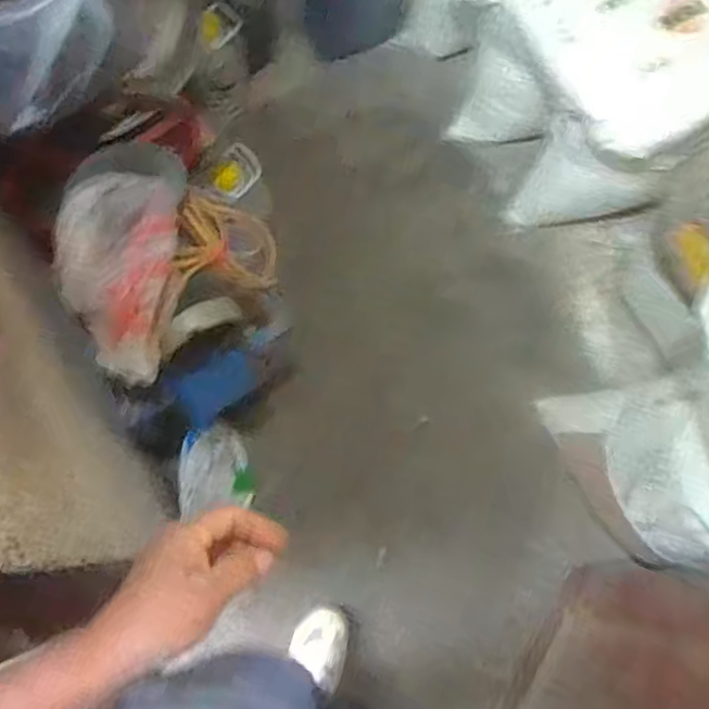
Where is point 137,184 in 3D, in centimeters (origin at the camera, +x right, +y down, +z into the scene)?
(-27.4, -21.6, 81.0)

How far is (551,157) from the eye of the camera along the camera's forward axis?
149.5 centimetres

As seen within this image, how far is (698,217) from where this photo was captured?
1.203 metres

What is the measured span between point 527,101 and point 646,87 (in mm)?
381

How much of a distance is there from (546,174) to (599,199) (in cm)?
12.3

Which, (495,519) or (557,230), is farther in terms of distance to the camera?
(557,230)

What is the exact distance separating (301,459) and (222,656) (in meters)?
0.679

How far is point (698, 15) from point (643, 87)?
6.32 inches

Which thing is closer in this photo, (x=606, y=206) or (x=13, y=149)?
(x=13, y=149)

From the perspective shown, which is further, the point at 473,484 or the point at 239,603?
the point at 473,484

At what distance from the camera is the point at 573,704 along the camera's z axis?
1.077 meters

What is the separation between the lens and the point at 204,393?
97.5 centimetres

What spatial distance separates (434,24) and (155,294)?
108.7cm

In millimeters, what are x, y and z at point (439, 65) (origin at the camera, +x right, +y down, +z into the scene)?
(195, -696, 1581)

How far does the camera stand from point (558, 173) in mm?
1500

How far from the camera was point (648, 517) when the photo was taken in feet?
3.975

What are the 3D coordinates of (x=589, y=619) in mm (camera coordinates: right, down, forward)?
(368, 416, 1176)

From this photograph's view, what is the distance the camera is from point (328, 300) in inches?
56.03

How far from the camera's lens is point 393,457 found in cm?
144.4

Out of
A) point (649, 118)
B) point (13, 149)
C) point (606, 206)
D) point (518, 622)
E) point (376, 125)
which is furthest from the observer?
point (376, 125)

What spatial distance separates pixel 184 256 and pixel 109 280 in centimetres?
9.8

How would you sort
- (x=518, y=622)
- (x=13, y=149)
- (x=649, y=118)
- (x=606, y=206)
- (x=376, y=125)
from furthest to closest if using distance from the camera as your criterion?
(x=376, y=125) > (x=606, y=206) > (x=518, y=622) > (x=649, y=118) > (x=13, y=149)

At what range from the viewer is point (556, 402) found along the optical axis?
1.449 metres
